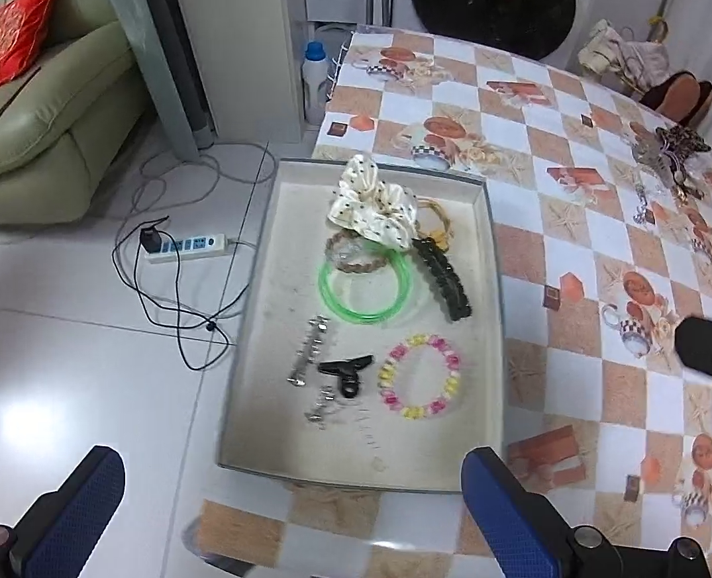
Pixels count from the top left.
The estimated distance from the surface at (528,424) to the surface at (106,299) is 1008 mm.
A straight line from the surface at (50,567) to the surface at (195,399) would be 860 mm long.
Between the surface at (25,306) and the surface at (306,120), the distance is 1036 mm.
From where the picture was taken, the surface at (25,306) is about 905 mm away.
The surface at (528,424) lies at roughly 317 mm from the camera.
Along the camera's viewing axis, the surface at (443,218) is 400 mm out.
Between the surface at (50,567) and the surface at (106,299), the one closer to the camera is the surface at (50,567).
